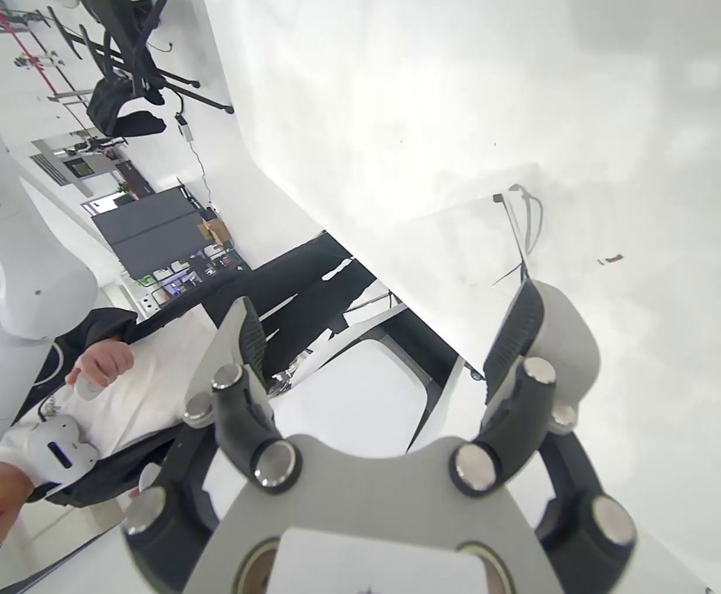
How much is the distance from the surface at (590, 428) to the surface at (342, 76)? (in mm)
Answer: My estimate is 368 millimetres.
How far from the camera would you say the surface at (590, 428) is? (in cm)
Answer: Approximately 22.5 centimetres.
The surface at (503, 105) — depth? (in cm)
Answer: Close to 13.4 centimetres.
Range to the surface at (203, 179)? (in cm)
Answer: Maybe 341.2 centimetres.
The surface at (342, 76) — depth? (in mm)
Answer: I'd estimate 203 millimetres.
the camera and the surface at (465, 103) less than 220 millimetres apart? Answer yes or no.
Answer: yes
